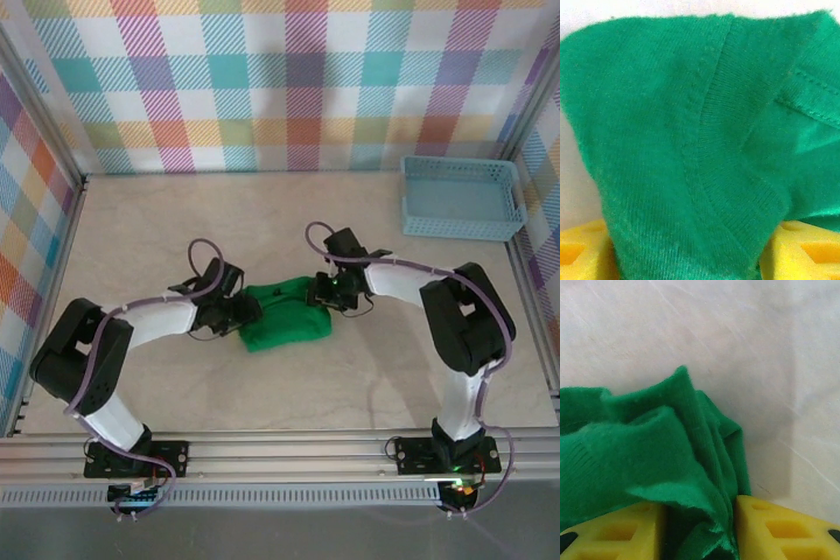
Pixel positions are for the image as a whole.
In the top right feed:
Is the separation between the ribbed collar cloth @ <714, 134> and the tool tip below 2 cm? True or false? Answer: false
